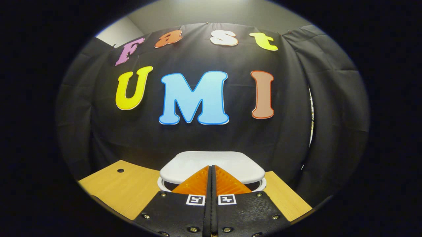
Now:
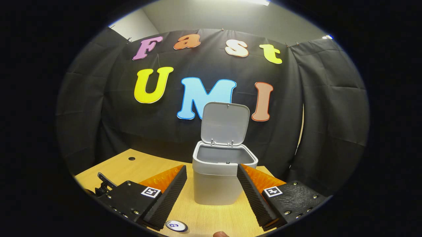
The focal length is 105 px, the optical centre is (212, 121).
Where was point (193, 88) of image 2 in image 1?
[175, 86]
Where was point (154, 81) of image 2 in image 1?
[134, 84]
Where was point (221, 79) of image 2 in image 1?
[208, 72]
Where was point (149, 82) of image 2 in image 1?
[129, 86]
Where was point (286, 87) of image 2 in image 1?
[287, 76]
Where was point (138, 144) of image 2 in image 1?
[128, 155]
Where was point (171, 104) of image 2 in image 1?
[154, 108]
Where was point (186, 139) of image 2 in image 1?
[173, 147]
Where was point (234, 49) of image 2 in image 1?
[221, 39]
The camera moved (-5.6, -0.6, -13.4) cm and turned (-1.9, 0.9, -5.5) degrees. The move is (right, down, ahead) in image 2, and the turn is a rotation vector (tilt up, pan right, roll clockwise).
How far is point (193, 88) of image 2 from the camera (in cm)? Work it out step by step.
Same point in image 1: (175, 86)
Lens distortion: too large to triangulate
Depth by eye ≈ 59.8 cm
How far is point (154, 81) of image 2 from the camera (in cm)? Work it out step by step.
Same point in image 1: (134, 84)
Lens distortion: too large to triangulate
Depth by eye ≈ 57.9 cm
